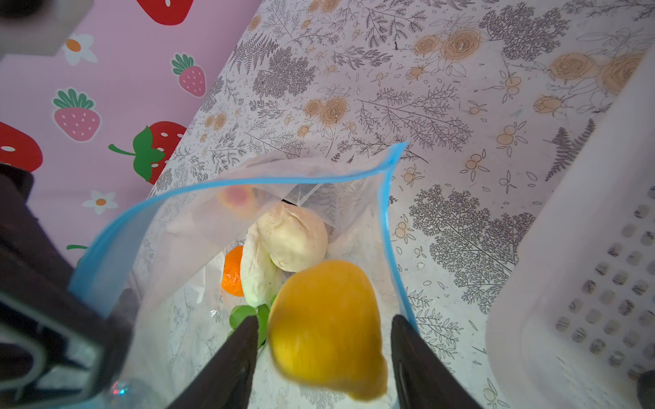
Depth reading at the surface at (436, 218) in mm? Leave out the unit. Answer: 237
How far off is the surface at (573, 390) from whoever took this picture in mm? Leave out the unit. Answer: 164
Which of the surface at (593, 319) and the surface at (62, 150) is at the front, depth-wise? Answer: surface at (593, 319)
